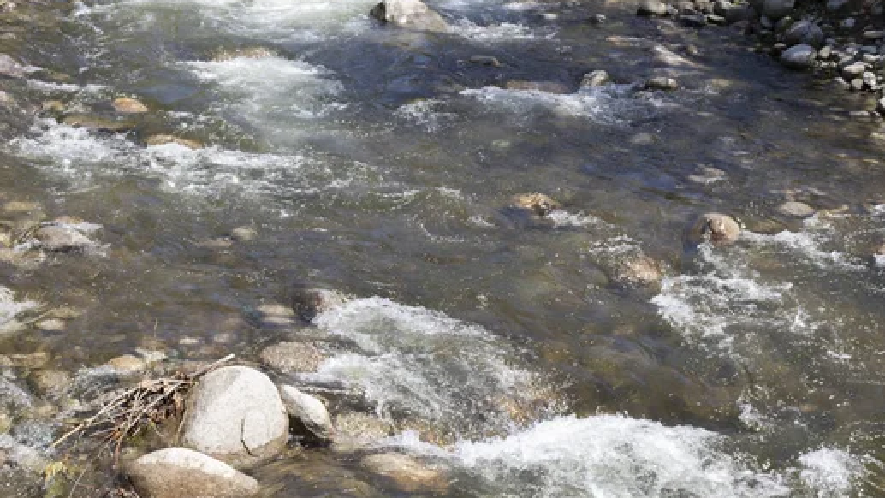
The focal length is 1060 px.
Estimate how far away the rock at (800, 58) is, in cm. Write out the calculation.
Edges: (779, 56), (816, 56)
Physical size ≈ 41.1 cm
Size in pixels = 816 − 779 = 37 px
Depth = focal length × physical size ÷ size in pixels = 1060 × 41.1 ÷ 37 = 1177.5 cm
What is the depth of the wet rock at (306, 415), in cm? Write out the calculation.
Edges: (279, 391), (333, 431)
Physical size ≈ 35.3 cm
Size in pixels = √((333 − 279)² + (431 − 391)²) = 67 px
Depth = focal length × physical size ÷ size in pixels = 1060 × 35.3 ÷ 67 = 558.5 cm
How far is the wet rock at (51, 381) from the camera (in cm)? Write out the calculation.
Edges: (27, 380), (71, 380)
Physical size ≈ 23.4 cm
Size in pixels = 71 − 27 = 44 px
Depth = focal length × physical size ÷ size in pixels = 1060 × 23.4 ÷ 44 = 563.7 cm
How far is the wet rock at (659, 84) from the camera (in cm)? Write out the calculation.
Edges: (644, 82), (678, 84)
Physical size ≈ 35.3 cm
Size in pixels = √((678 − 644)² + (84 − 82)²) = 34 px
Depth = focal length × physical size ÷ size in pixels = 1060 × 35.3 ÷ 34 = 1100.5 cm
